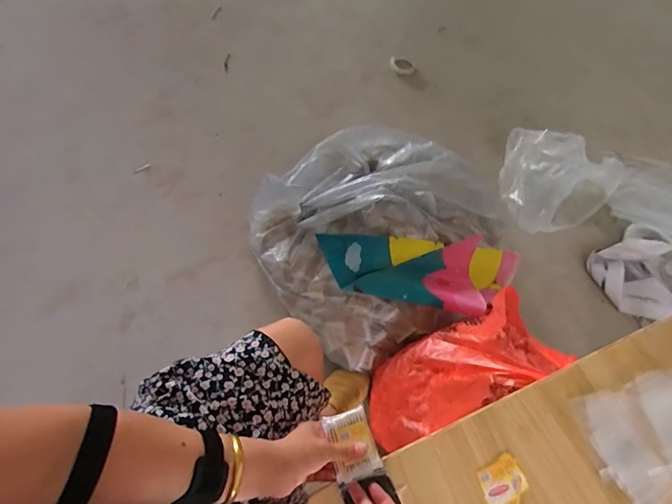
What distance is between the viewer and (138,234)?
1230mm

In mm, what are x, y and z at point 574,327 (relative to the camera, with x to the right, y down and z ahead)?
(681, 217, 1200)

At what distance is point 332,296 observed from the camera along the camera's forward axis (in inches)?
41.36

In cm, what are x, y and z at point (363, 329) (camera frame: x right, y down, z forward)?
(6.8, 19.1, 105.5)

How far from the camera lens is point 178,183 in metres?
1.320

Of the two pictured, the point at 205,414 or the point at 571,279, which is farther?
the point at 571,279

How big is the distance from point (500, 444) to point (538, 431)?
0.183ft

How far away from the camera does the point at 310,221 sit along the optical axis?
1106 mm

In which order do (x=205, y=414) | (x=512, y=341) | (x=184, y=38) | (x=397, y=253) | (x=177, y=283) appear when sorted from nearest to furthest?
(x=205, y=414)
(x=512, y=341)
(x=397, y=253)
(x=177, y=283)
(x=184, y=38)

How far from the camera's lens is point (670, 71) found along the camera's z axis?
2.044m

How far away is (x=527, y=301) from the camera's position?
1224 millimetres

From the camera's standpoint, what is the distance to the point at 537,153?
1.371m

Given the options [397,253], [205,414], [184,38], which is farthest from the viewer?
[184,38]

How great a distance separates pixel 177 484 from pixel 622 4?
2835mm

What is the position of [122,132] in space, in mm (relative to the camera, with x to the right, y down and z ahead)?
(-661, -370, 1339)

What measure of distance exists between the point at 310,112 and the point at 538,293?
961 millimetres

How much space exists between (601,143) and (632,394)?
1384 millimetres

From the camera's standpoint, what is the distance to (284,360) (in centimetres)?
57.7

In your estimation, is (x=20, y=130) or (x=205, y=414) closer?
(x=205, y=414)

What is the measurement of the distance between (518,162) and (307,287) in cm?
80.7

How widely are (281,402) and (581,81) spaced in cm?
203.1

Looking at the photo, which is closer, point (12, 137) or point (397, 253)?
point (397, 253)

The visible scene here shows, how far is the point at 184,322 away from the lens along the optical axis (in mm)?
1096
